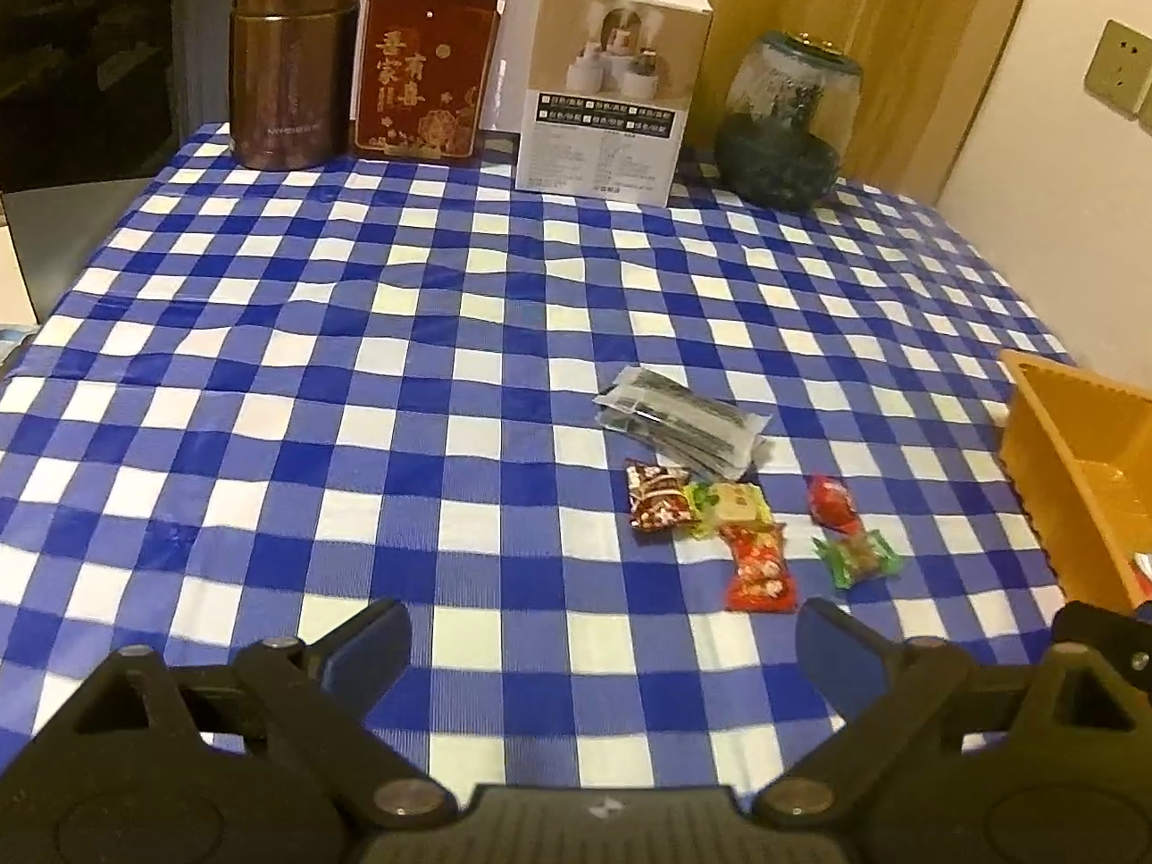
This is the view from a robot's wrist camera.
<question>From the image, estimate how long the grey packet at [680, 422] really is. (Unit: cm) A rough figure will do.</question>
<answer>9</answer>
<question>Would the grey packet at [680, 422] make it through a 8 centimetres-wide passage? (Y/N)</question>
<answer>Y</answer>
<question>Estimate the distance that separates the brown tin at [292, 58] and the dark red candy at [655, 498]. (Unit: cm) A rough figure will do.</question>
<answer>45</answer>
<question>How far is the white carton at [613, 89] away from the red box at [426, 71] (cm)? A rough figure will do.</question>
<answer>16</answer>
